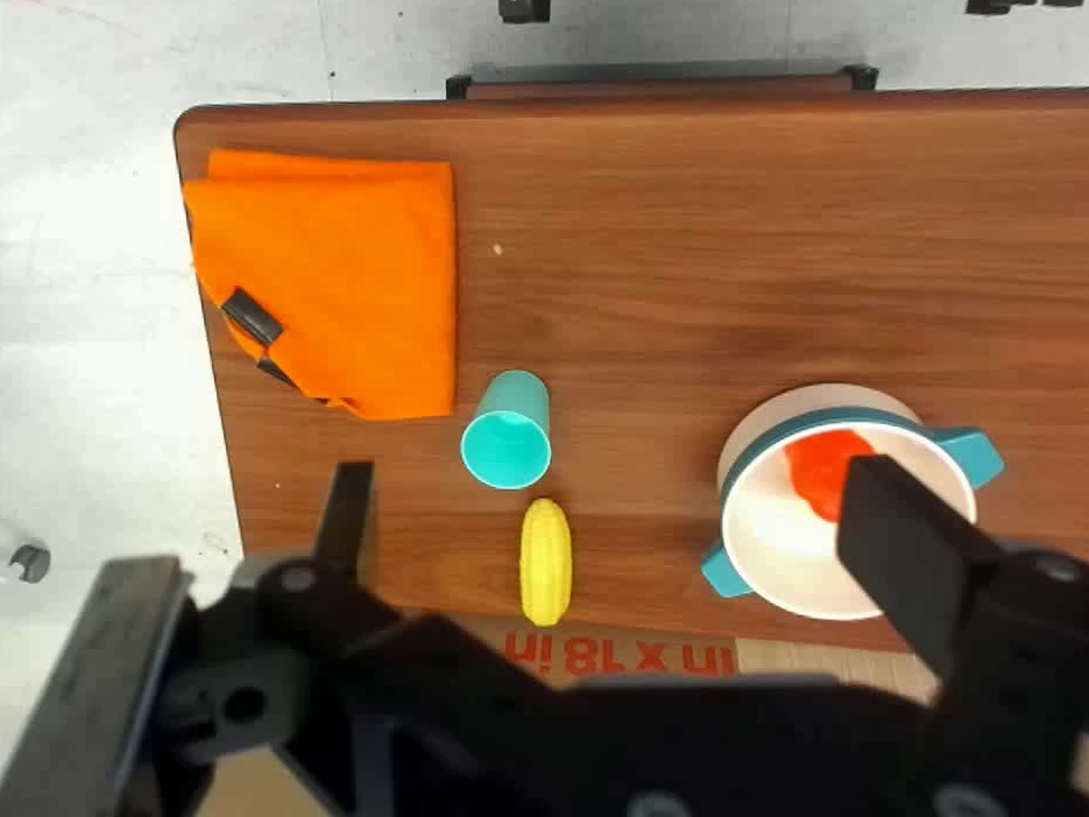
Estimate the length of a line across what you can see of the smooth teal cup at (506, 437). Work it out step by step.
Real size ~ 7.2 cm
Edges: (506, 372), (506, 488)
Apparent size = 488 - 372 = 116 px
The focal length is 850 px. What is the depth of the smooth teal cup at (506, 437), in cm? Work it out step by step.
Depth = focal length * real size / apparent size = 850 * 7.2 / 116 = 52.8 cm
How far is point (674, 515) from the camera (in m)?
0.560
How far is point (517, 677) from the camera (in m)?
0.088
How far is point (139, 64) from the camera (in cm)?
127.8
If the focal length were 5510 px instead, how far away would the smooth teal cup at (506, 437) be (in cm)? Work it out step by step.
Depth = focal length * real size / apparent size = 5510 * 7.2 / 116 = 342.0 cm
